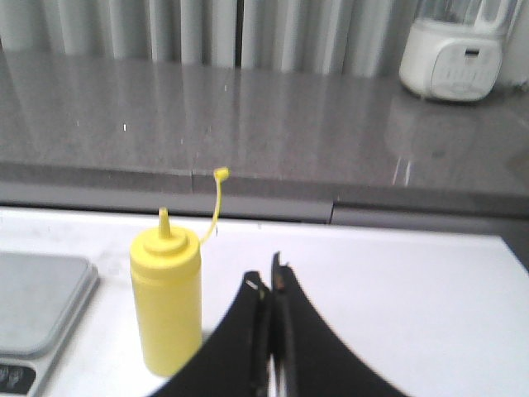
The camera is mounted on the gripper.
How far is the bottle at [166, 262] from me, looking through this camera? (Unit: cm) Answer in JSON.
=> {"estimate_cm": 34.4}
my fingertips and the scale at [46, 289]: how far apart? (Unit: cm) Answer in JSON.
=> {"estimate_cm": 44.4}
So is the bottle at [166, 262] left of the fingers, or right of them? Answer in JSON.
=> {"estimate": "left"}
